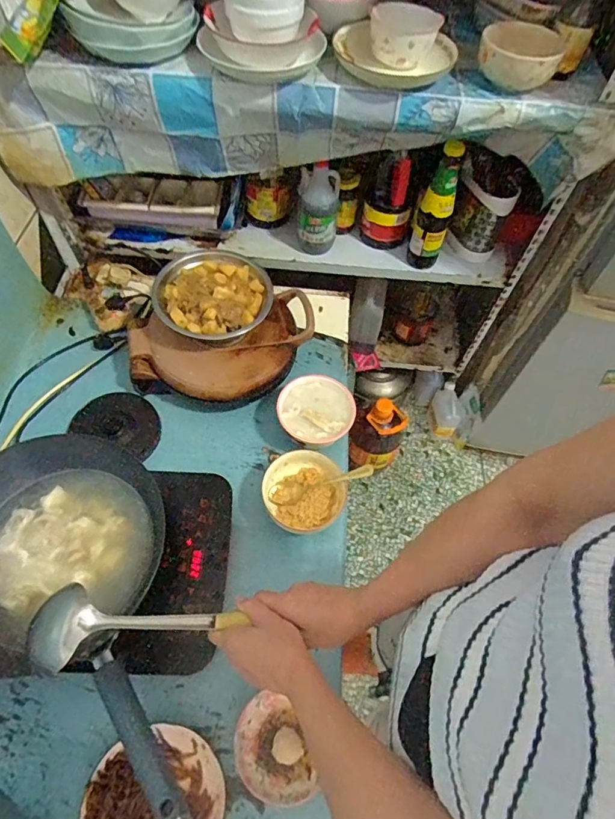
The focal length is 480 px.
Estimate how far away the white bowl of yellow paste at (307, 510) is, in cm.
80.7
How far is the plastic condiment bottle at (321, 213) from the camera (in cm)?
100.9
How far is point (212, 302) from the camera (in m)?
0.83
